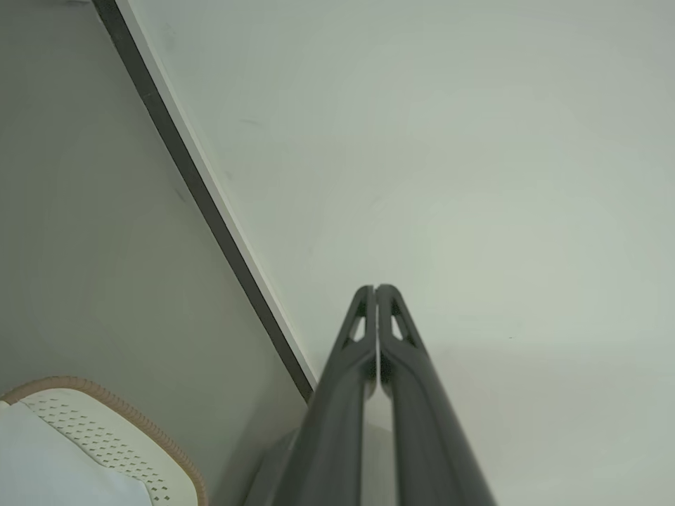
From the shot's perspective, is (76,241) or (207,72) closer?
(76,241)

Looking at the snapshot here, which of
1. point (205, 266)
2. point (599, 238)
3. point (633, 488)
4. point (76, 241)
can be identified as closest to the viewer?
point (76, 241)

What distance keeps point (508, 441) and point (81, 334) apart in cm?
106.4

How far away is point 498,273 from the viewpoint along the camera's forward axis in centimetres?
70.8

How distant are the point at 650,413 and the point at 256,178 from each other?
114.6 centimetres

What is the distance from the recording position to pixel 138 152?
0.662m

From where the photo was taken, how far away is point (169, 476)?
1.439 ft

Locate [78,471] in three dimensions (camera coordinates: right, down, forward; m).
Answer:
(-0.310, 0.261, 0.408)

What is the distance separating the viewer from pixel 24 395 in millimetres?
296

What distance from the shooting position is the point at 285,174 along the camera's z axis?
2.312ft

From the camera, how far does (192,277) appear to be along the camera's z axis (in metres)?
0.720

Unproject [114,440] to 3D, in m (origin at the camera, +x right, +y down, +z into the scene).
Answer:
(-0.262, 0.222, 0.407)

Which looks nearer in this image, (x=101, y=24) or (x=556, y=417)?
(x=101, y=24)

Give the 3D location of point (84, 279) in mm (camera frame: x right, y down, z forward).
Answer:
(-365, 39, 519)

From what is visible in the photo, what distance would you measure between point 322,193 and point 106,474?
55.3 cm

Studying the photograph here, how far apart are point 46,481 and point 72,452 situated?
0.037 meters

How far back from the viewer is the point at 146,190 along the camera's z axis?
2.166ft

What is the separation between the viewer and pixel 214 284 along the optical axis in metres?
0.773

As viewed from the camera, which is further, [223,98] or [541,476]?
[541,476]

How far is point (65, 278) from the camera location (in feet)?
1.625

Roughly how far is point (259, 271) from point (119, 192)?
31.8cm

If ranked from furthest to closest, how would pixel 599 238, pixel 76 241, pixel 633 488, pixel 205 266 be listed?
pixel 633 488, pixel 205 266, pixel 599 238, pixel 76 241

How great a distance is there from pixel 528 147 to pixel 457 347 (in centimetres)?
48.4
